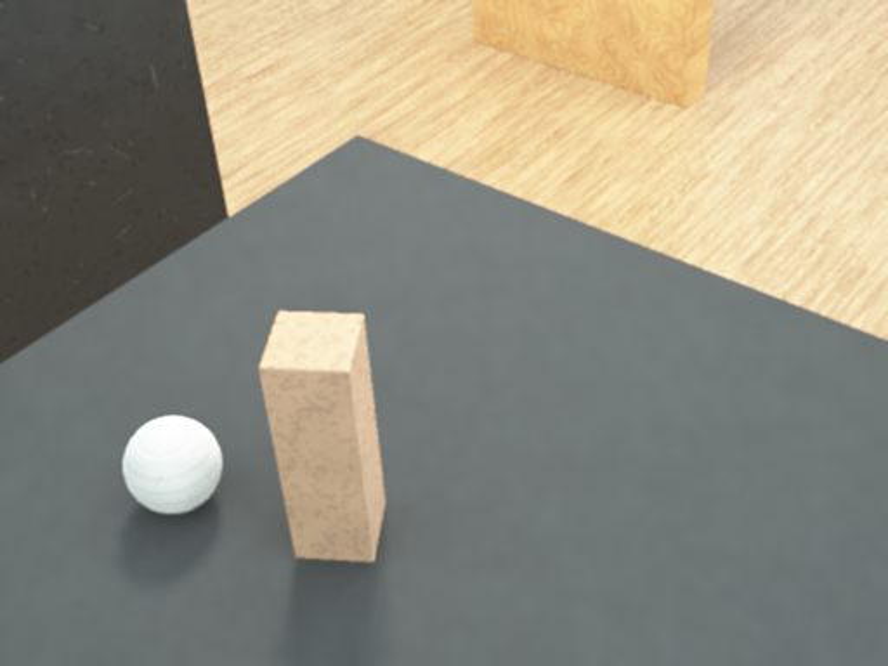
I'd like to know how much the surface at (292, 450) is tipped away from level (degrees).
90 deg
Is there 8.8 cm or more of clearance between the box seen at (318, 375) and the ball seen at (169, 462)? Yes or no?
No
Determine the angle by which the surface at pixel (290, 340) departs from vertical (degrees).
90 deg
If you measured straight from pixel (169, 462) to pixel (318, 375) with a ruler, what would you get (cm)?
13.9 cm
